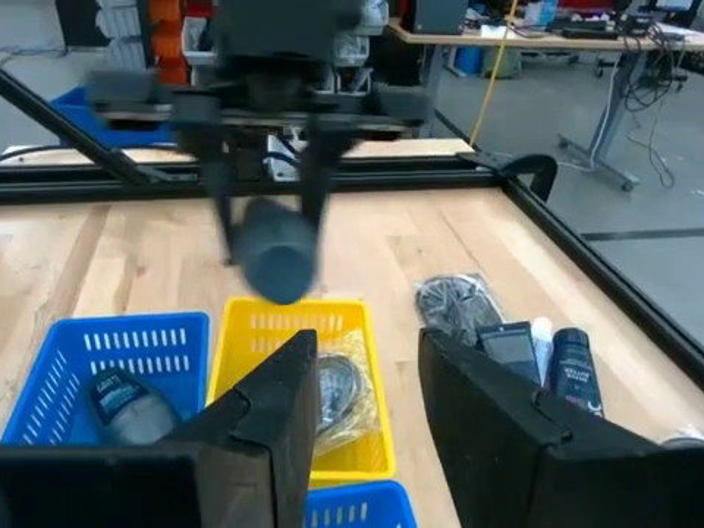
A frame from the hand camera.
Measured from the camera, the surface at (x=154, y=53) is ninety-four inches away.
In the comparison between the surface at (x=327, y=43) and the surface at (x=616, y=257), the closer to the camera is the surface at (x=327, y=43).
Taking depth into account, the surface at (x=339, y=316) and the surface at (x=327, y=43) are nine inches apart.
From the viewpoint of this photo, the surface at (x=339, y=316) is fifteen inches away.
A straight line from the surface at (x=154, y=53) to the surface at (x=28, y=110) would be eighty-seven inches long.
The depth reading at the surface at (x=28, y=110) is twenty inches.
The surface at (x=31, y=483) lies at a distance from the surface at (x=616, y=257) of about one hundred one inches.
